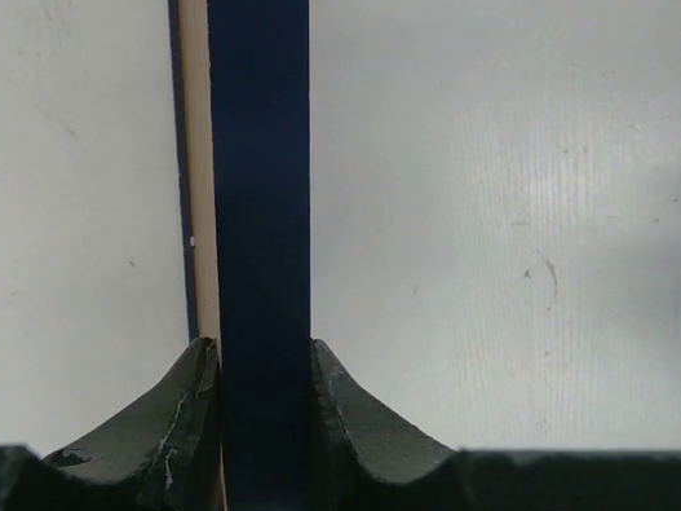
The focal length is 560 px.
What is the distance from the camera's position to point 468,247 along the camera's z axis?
0.41 meters

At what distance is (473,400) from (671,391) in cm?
13.3

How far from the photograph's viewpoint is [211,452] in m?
0.10

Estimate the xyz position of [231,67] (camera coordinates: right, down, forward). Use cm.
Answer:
(-1.9, -3.2, 9.7)

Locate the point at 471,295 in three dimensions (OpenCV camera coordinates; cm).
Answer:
(9.3, 3.0, 41.9)

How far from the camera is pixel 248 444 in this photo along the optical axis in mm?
113

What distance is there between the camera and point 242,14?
0.310 feet

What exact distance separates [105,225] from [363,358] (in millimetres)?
238

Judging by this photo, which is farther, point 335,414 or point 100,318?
point 100,318

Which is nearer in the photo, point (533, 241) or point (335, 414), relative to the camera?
point (335, 414)

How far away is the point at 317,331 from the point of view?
441 mm

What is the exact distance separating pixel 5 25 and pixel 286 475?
0.46 meters

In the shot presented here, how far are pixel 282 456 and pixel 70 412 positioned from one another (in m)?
0.46

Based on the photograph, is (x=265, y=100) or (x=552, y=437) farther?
(x=552, y=437)

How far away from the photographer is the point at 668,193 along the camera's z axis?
0.39 meters

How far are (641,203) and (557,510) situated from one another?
408 millimetres

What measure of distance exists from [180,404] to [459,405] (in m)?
0.38

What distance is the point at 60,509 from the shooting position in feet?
0.13

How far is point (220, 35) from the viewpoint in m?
0.10

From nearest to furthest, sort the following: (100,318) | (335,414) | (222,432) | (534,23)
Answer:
(335,414), (222,432), (534,23), (100,318)

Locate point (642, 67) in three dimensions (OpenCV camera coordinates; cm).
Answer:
(18.7, -11.6, 37.7)

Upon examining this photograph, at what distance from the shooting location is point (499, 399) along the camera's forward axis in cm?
43.4

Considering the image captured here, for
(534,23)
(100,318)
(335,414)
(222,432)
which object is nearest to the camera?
(335,414)
